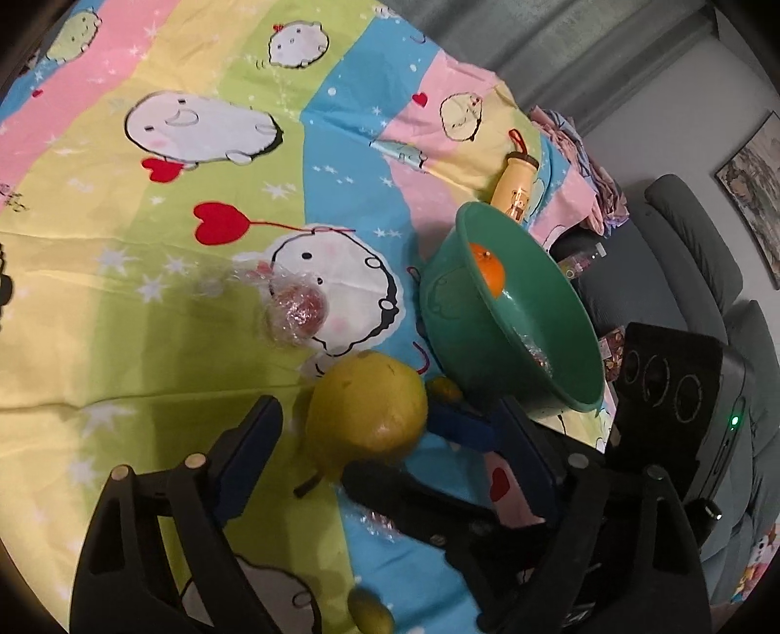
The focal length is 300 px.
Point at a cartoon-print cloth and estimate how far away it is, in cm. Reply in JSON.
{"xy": [146, 312], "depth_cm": 11.1}
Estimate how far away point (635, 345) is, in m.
0.12
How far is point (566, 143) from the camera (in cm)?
58.7
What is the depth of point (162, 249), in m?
0.13
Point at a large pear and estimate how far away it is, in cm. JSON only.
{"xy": [368, 412], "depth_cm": 11.5}
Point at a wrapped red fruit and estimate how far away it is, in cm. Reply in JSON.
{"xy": [298, 310], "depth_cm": 14.4}
